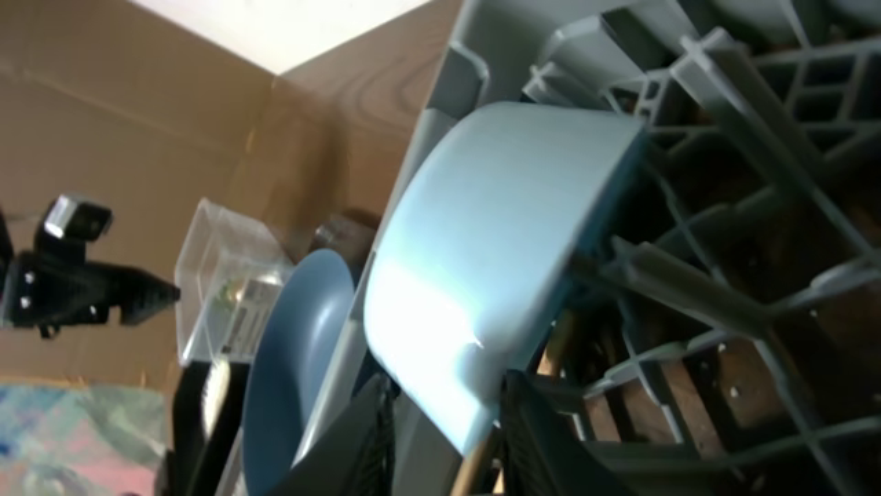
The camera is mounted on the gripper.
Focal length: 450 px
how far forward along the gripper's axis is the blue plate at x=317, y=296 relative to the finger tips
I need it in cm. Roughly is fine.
Roughly 28 cm.

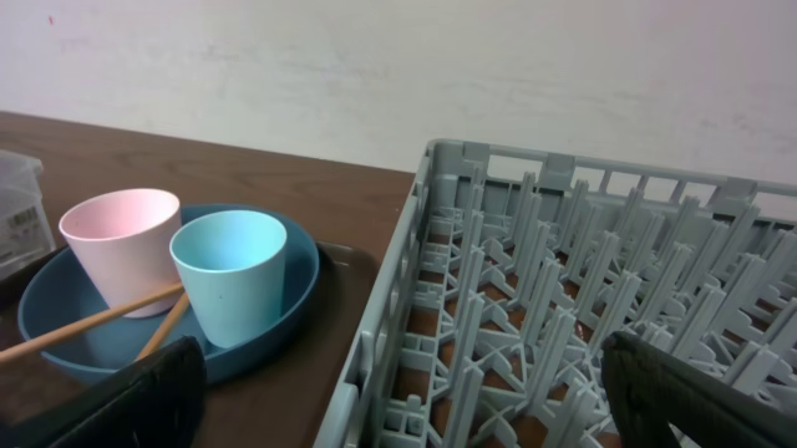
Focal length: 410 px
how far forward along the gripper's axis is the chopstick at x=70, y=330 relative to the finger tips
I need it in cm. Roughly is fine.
Roughly 12 cm.

